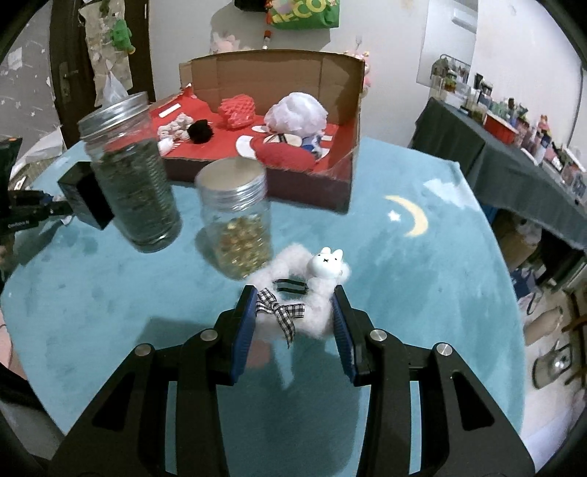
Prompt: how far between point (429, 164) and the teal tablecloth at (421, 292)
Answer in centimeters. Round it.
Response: About 27 cm.

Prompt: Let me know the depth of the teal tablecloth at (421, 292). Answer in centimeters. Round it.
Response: 15 cm, roughly.

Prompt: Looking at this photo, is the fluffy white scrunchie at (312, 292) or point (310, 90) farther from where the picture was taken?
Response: I think point (310, 90).

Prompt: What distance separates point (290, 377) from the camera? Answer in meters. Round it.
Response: 0.11 m or so.

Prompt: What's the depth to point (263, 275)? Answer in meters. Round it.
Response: I'd say 0.12 m.

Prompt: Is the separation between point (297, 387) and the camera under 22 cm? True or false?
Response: True.

